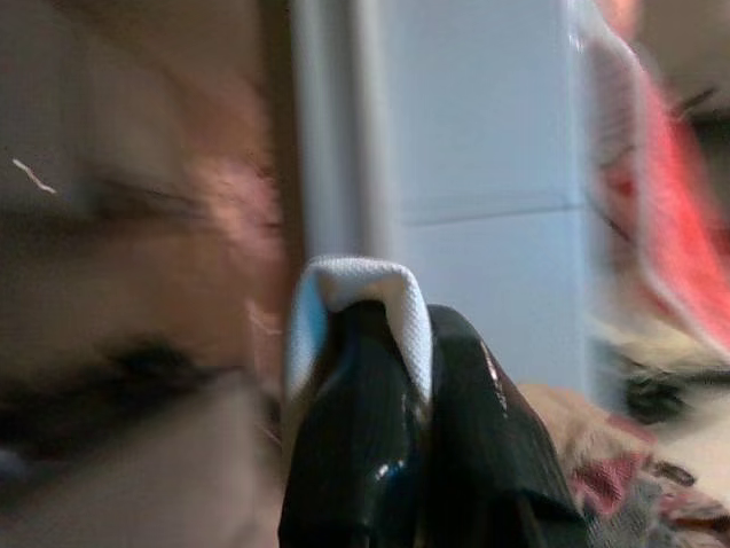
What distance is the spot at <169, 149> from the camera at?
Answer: about 0.903 m
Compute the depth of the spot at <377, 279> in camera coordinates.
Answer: about 0.079 m
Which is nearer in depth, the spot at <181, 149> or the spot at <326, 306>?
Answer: the spot at <326, 306>
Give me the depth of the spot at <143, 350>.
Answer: about 0.875 m
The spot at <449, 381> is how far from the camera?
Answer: about 0.064 m
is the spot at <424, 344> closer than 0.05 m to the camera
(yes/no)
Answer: no
